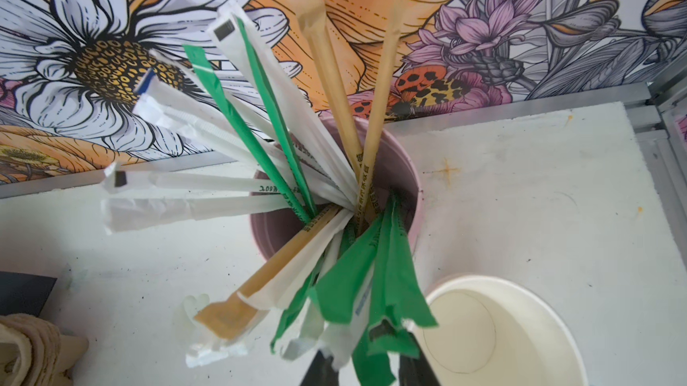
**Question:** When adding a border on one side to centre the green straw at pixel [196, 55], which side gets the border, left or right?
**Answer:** Left.

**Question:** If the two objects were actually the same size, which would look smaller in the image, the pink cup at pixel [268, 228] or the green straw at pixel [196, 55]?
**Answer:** The pink cup.

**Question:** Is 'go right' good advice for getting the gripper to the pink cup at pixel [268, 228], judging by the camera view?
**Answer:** No.

